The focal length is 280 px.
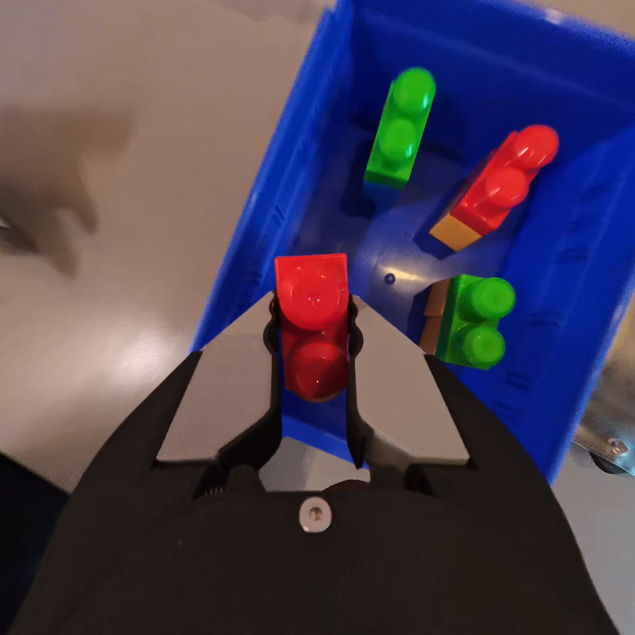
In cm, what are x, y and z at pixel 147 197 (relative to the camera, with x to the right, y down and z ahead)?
(-16.2, -11.5, 26.7)

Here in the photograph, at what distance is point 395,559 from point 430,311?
220 mm

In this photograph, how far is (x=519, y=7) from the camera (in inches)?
6.21

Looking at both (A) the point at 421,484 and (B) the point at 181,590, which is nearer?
(B) the point at 181,590

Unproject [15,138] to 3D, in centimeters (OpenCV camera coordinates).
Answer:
(-29.3, -17.5, 27.2)

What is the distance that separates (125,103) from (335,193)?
220 mm

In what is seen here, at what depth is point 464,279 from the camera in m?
0.198

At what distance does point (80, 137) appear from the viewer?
0.886 ft

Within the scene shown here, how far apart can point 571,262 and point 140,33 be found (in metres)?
0.419

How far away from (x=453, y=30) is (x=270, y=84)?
16.0cm

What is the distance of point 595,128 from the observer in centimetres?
19.6

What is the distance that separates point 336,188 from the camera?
0.850ft

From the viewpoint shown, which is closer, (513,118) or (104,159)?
(513,118)

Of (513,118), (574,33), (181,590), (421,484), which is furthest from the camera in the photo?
(513,118)

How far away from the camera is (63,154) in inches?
10.65

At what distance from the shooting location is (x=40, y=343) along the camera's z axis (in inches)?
10.56

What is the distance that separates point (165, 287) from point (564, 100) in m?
0.338

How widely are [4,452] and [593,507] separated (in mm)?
556

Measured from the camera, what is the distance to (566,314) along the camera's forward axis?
0.178 m

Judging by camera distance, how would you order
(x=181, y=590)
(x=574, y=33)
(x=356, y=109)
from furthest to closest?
(x=356, y=109), (x=574, y=33), (x=181, y=590)

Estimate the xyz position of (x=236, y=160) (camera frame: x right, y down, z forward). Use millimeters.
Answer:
(-76, -148, 265)

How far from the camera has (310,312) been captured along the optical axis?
0.349 ft

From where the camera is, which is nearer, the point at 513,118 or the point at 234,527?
the point at 234,527
